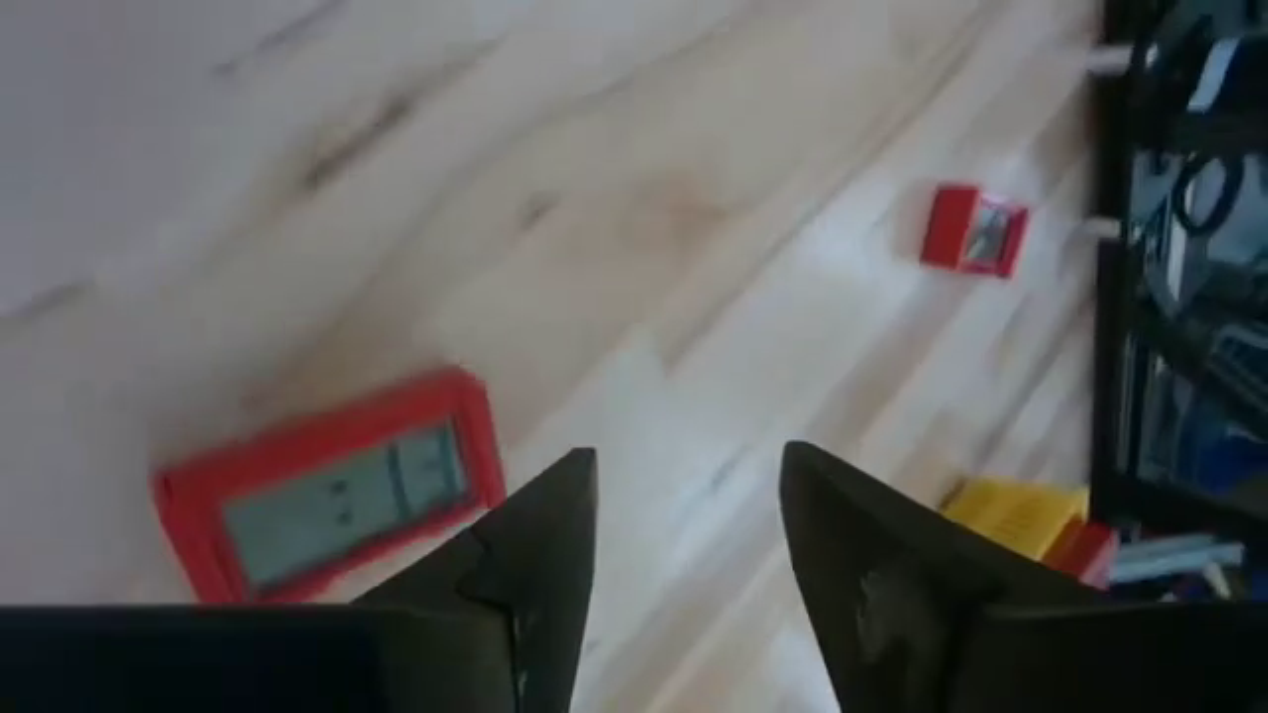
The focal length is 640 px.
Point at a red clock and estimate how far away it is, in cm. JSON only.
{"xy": [302, 502], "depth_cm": 12.8}
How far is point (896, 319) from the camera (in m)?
0.284
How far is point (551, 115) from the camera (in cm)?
15.3
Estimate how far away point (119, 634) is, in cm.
3.4
